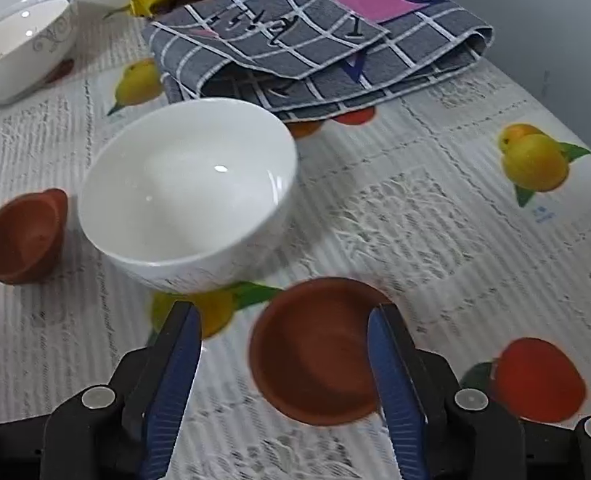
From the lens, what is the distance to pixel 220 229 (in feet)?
0.902

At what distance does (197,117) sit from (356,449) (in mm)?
210

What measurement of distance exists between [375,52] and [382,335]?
0.296 m

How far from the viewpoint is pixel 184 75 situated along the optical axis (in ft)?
0.945

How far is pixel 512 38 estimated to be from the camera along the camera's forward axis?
460 millimetres

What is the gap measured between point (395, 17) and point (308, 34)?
0.258 ft

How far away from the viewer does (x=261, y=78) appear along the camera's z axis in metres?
0.327

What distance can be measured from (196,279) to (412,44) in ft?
0.823

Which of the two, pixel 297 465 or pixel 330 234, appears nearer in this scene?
pixel 297 465

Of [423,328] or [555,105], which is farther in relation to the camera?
[555,105]

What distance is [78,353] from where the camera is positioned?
0.773ft

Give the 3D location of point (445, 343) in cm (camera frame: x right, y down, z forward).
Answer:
(7.7, 5.5, 21.9)

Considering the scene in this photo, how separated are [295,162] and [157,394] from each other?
0.162 m

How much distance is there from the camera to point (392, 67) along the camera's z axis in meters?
0.321

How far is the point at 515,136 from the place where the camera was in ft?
0.974

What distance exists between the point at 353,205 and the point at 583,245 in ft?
0.493

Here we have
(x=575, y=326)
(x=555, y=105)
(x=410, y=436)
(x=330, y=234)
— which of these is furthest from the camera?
(x=555, y=105)

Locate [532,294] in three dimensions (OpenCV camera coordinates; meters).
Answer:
(0.133, 0.033, 0.226)

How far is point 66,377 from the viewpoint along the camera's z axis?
22.6cm

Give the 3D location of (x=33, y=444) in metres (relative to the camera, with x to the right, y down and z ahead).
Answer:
(-0.046, 0.037, 0.063)

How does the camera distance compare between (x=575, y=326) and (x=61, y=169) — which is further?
(x=61, y=169)

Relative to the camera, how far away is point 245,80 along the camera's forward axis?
0.325m

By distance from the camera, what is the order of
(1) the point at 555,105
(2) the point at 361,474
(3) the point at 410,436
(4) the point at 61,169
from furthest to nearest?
(1) the point at 555,105, (4) the point at 61,169, (2) the point at 361,474, (3) the point at 410,436
